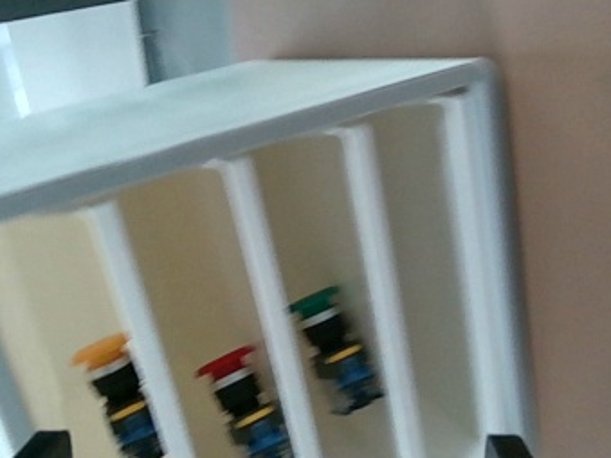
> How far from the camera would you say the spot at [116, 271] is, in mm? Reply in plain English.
The spot at [116, 271] has a depth from the camera of 320 millimeters.
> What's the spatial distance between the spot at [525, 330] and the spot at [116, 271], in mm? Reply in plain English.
The estimated distance from the spot at [116, 271] to the spot at [525, 330] is 255 millimeters.
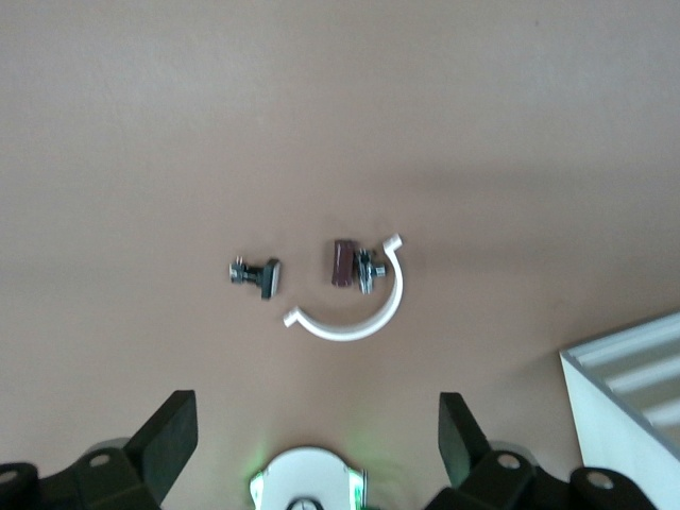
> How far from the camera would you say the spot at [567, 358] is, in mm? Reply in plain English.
The spot at [567, 358] has a depth from the camera of 615 millimeters.
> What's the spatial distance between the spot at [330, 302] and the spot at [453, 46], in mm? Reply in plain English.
The estimated distance from the spot at [453, 46] to the spot at [330, 302] is 364 millimeters.
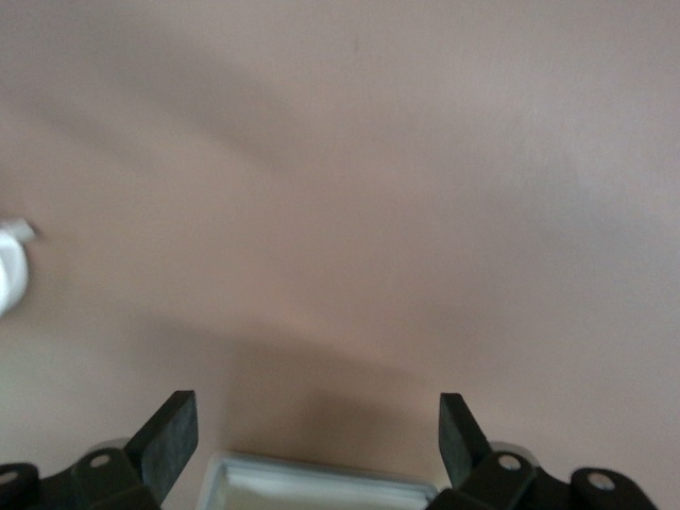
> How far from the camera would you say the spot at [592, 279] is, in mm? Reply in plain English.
The spot at [592, 279] has a depth from the camera of 364 millimeters.
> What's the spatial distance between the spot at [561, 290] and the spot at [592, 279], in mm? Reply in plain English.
The estimated distance from the spot at [592, 279] to the spot at [561, 290] is 27 millimeters.
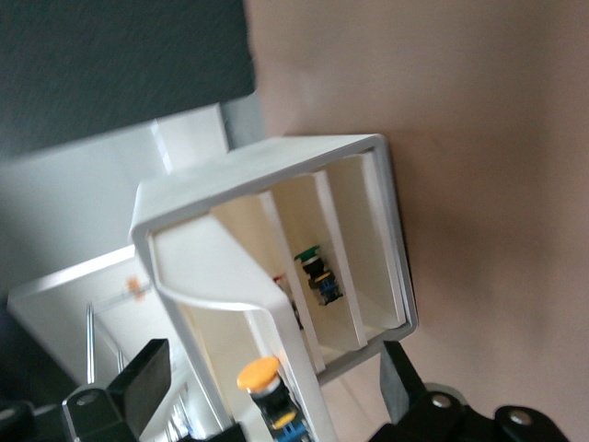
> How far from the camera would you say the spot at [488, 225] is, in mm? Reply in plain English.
The spot at [488, 225] has a depth from the camera of 322 millimeters.
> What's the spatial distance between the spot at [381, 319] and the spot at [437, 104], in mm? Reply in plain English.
The estimated distance from the spot at [437, 104] to the spot at [381, 319] is 313 millimeters.
